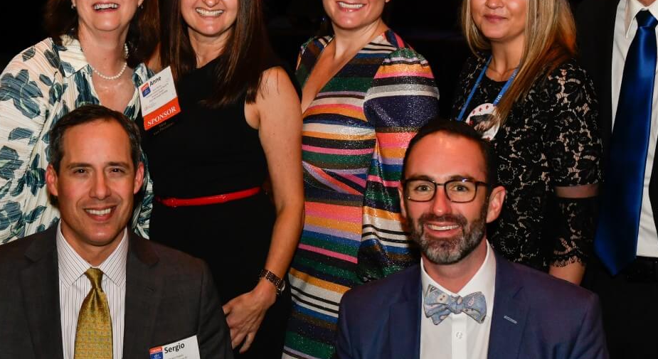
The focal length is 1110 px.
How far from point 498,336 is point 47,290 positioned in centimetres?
96

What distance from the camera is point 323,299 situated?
311cm

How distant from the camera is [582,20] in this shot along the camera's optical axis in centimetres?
312

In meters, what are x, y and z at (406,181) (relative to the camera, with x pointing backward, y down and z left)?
(-2.45, 0.00, -0.16)

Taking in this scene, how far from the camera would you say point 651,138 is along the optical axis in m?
2.88

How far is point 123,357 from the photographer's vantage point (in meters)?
2.39

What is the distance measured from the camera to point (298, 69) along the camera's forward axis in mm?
3486

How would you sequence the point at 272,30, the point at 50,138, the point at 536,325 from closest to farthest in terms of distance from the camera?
1. the point at 536,325
2. the point at 50,138
3. the point at 272,30

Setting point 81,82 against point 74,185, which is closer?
point 74,185

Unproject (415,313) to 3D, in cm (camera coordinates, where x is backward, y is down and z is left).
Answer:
(-240, 28, -18)

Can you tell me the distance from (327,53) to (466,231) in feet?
3.52

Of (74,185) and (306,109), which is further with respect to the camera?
(306,109)

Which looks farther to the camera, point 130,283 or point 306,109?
point 306,109

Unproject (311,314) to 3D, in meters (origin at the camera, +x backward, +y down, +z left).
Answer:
(-3.13, 0.38, 0.05)

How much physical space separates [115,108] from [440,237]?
111 cm

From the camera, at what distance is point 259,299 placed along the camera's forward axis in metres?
3.05

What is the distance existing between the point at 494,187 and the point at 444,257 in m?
0.22

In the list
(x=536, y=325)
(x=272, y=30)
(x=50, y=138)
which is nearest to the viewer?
(x=536, y=325)

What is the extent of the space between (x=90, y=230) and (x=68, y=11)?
92 cm

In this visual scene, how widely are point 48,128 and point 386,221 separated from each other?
93 cm

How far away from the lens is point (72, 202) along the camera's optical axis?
2416 millimetres

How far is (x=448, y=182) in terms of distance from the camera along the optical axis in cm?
241

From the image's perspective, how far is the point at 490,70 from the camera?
310 cm
